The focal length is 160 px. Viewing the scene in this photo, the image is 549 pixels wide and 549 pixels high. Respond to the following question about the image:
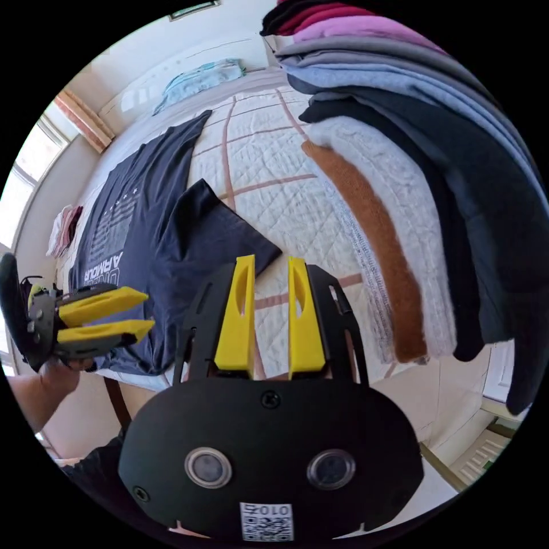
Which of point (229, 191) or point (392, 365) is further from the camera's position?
point (229, 191)

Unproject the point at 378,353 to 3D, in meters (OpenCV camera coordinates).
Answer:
(0.129, 0.092, 0.163)

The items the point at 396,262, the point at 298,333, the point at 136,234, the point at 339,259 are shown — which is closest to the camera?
the point at 298,333

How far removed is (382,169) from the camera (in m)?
0.083

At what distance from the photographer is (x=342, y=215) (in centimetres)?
18.6

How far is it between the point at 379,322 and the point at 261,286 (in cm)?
14.9

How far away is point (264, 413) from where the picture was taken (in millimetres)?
41

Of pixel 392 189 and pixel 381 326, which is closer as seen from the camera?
pixel 392 189

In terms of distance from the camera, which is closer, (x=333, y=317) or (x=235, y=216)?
(x=333, y=317)

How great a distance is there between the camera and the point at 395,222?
0.095m

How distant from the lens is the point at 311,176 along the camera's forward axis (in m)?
0.233

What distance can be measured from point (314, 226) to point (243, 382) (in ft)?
0.675

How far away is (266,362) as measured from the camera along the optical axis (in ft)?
0.600

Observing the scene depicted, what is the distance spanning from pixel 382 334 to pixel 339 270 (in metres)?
0.094

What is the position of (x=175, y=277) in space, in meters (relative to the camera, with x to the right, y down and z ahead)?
(-0.155, -0.004, 0.221)

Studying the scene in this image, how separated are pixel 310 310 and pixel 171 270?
236 millimetres

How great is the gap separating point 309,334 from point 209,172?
34.5 centimetres

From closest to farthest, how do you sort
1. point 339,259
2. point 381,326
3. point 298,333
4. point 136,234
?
point 298,333 → point 381,326 → point 339,259 → point 136,234

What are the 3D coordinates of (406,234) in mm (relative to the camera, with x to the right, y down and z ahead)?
(89, -30, 85)

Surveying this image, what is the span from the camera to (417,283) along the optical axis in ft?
0.296

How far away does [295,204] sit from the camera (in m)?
0.222

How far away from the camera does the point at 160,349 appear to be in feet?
0.682

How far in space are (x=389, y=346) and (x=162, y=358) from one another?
0.326 metres
